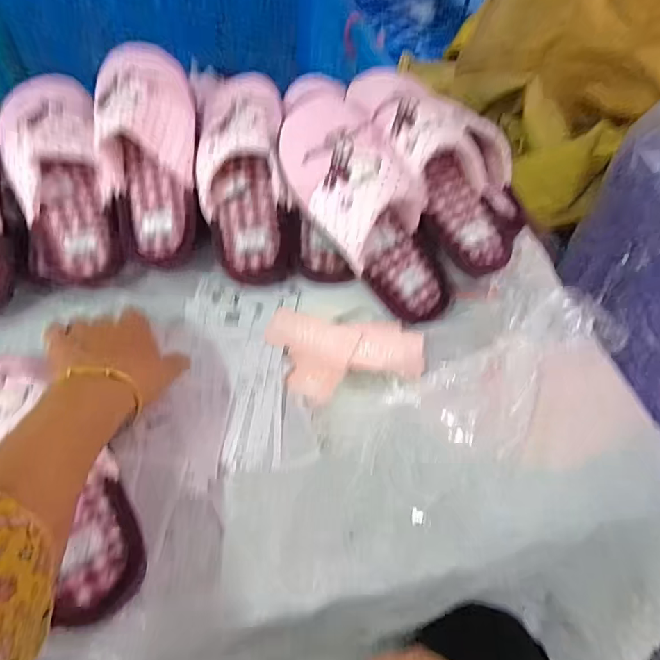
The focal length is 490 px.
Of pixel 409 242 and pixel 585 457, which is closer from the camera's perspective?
pixel 585 457

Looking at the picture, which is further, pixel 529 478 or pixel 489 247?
pixel 489 247

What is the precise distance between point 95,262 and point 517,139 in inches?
38.70

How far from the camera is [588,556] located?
1.475ft

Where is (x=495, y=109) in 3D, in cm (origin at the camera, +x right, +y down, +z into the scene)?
(39.2, -52.2, 115.1)

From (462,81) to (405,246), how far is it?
0.989 meters

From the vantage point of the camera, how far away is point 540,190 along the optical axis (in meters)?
1.121

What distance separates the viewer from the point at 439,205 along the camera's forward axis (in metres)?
0.537

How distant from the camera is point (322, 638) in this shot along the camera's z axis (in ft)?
1.394

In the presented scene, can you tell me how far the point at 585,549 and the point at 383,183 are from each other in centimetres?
38.6

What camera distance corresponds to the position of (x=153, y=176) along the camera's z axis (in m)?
0.543

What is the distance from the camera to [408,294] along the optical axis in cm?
52.0

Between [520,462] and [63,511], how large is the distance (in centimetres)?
34.8

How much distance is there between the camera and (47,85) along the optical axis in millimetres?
563

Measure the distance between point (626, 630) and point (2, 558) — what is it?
1.951ft

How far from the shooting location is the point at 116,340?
410 mm

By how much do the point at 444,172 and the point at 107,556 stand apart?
19.19 inches

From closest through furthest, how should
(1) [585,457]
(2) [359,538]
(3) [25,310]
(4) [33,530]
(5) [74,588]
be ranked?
1. (4) [33,530]
2. (5) [74,588]
3. (2) [359,538]
4. (1) [585,457]
5. (3) [25,310]

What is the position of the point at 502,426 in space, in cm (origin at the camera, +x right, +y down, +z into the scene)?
(15.0, 8.4, 42.2)

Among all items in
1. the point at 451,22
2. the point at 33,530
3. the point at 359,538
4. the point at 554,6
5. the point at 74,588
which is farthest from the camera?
the point at 451,22

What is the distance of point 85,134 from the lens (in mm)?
528

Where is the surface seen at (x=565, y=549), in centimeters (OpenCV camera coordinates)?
(20.7, 19.3, 42.7)

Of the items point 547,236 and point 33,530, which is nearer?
point 33,530
